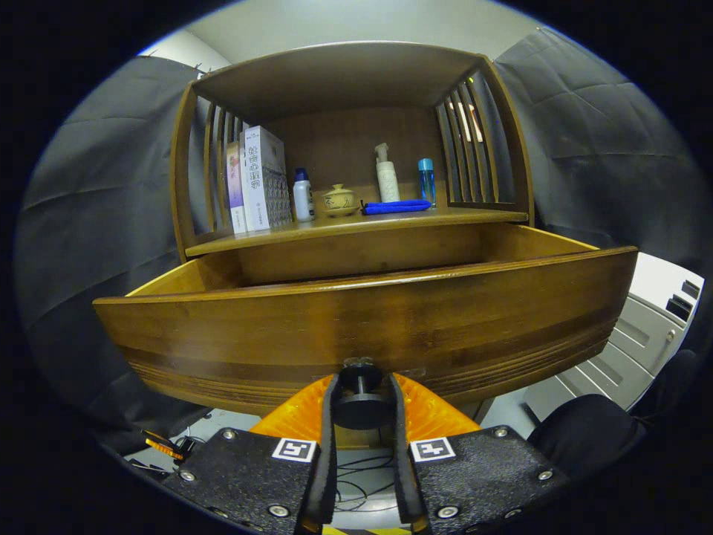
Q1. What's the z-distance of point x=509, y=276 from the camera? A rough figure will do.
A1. 13cm

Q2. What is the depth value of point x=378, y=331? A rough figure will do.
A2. 14cm

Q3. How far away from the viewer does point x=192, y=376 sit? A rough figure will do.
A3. 15cm

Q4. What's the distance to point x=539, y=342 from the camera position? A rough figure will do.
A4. 14cm

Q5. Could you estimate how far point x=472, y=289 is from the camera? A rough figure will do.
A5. 13cm

